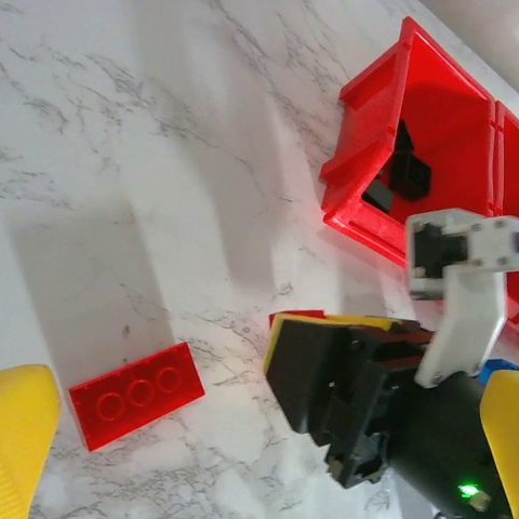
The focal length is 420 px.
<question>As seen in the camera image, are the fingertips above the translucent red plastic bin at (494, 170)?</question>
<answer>no</answer>
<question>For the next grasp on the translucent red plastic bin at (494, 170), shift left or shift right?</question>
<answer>right</answer>
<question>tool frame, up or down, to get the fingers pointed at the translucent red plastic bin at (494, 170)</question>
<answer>down</answer>
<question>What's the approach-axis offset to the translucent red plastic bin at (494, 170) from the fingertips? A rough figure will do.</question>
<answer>28 centimeters</answer>
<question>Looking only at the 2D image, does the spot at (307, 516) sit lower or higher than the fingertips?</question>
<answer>lower</answer>
